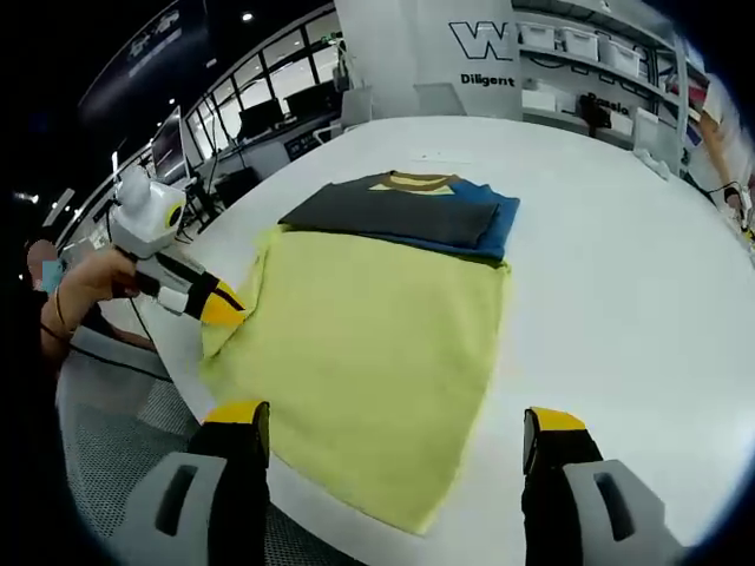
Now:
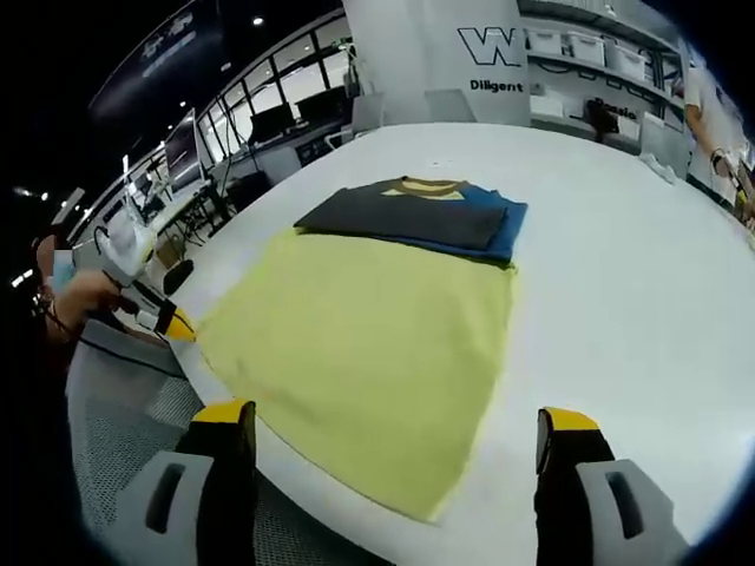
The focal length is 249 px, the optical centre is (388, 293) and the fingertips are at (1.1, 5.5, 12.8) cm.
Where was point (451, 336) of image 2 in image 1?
[442, 338]
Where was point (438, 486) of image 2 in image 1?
[428, 496]
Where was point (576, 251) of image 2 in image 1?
[569, 249]
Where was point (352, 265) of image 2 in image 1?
[338, 265]
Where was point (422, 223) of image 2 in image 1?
[411, 219]
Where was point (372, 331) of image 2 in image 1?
[359, 335]
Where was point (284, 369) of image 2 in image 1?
[272, 376]
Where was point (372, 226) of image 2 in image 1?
[359, 223]
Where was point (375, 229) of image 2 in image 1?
[362, 226]
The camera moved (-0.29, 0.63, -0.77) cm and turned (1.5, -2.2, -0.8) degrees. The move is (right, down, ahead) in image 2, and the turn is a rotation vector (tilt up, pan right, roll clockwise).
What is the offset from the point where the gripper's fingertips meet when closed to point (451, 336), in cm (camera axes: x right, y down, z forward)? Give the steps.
In image 1: (442, 338)
Lens distortion: small
With the camera's turn undone = (442, 338) rotated by (-1.5, 2.2, 0.8) degrees = (452, 346)
Parallax in y = 346 - 336 = 10 px
Pixels from centre = 346 - 293 = 53 px
Depth = (focal length * move down - pixels from centre * move ahead) / parallax = (249 * 0.63 - 53 * (-0.77)) / 10 = (156.87 - (-40.81)) / 10 = 197.68 / 10 = 19.8 cm
Right of the camera: about 5.2 cm
Down from the camera: about 3.6 cm
From the fingertips = (right, down, depth) - fingertips = (5.2, 3.6, 19.8) - (1.1, 5.5, 12.8) = (4.1, -1.9, 7.0) cm
Between the fingers? no
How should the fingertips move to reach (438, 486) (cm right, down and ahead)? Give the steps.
In image 1: (428, 496)
Lens distortion: too large to triangulate
Estimated depth: about 12.2 cm
Right of the camera: about 3.2 cm
Down from the camera: about 12.4 cm
From the fingertips = (right, down, depth) - fingertips = (3.2, 12.4, 12.2) - (1.1, 5.5, 12.8) = (2.1, 6.9, -0.6) cm
Between the fingers? no
